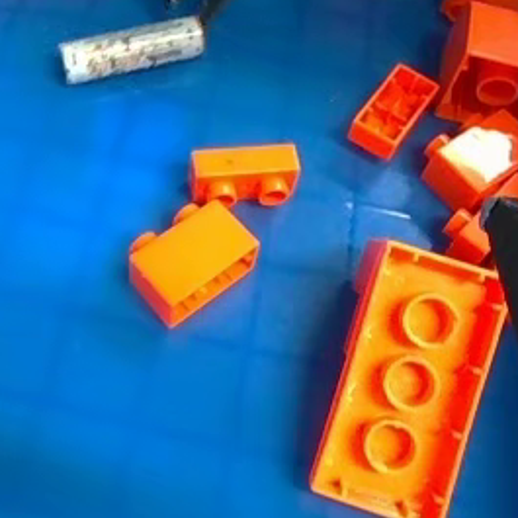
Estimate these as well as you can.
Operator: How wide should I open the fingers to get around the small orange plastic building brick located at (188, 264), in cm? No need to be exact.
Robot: 2 centimetres
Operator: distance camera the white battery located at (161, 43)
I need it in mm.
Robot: 241 millimetres
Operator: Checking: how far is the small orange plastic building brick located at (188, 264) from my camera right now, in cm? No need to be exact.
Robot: 20 centimetres
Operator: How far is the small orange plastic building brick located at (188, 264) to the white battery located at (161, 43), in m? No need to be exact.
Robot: 0.08 metres
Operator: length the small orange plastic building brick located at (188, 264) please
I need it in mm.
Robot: 31 millimetres
